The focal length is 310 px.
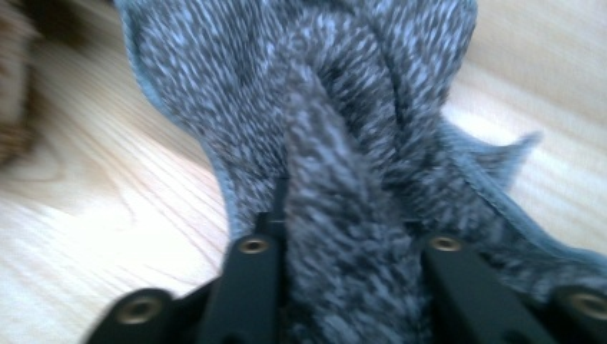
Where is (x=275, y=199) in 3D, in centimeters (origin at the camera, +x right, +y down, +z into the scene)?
(-0.8, 0.8, 8.8)

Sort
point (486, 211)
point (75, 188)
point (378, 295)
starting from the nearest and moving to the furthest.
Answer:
1. point (378, 295)
2. point (486, 211)
3. point (75, 188)

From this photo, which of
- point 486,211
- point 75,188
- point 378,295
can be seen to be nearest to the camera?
point 378,295

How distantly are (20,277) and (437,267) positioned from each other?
5.44 inches

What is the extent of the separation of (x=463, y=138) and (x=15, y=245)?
6.48 inches

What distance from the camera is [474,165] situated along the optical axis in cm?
9.8

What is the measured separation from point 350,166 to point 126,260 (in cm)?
9.0

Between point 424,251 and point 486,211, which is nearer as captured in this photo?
point 424,251

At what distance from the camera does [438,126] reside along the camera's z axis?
0.346ft

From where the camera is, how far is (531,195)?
0.394ft

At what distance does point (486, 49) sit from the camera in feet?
0.45

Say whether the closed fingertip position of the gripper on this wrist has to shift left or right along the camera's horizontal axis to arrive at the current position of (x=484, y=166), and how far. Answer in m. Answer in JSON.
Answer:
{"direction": "right", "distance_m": 0.050}

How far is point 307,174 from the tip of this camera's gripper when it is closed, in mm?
37

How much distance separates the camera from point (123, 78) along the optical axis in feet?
0.43

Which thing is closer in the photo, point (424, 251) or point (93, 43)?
point (424, 251)

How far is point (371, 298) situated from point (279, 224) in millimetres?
29

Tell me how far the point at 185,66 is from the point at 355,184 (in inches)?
2.53

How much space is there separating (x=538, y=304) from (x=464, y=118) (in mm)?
86

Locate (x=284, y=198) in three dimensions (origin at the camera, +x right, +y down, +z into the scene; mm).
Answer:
(-5, 8, 88)

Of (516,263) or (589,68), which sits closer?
(516,263)

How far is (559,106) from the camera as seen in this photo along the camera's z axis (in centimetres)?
13.0

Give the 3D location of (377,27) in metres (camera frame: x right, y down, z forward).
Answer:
(0.024, -0.047, 0.101)

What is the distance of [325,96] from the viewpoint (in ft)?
0.28

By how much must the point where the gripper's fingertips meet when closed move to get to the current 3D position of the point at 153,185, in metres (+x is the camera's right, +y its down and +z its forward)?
(-0.066, -0.001, 0.007)

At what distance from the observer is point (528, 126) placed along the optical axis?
0.420ft

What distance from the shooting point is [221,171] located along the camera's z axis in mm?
97

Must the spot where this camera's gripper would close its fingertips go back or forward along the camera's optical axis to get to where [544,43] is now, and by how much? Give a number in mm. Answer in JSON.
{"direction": "forward", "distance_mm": 26}
